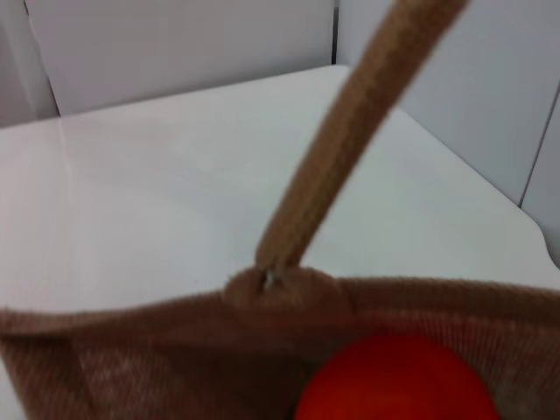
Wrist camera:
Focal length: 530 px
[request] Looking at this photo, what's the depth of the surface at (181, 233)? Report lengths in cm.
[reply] about 48.5 centimetres
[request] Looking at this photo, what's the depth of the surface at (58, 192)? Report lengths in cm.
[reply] about 53.7 centimetres
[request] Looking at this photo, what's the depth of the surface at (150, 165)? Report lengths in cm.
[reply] about 57.2 centimetres
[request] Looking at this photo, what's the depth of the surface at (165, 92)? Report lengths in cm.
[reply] about 71.4 centimetres
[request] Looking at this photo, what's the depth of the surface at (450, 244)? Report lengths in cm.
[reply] about 46.4 centimetres
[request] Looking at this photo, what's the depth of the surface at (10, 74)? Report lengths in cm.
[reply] about 63.4 centimetres
